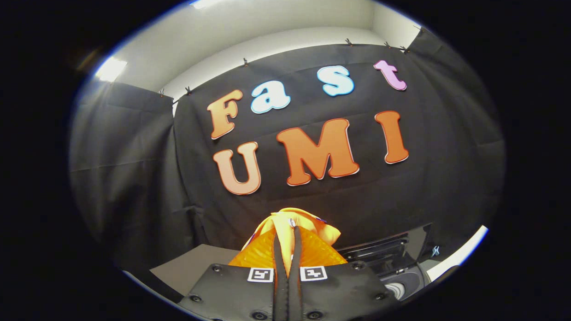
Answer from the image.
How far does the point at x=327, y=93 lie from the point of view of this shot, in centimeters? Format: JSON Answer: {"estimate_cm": 73.7}
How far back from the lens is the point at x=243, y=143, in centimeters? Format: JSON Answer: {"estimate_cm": 84.9}
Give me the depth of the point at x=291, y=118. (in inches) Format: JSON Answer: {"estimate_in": 30.7}
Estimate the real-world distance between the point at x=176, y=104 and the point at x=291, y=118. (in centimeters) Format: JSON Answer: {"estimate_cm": 108.6}
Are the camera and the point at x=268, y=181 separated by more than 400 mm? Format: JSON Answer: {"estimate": true}
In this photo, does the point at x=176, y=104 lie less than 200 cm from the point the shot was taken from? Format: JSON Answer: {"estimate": true}
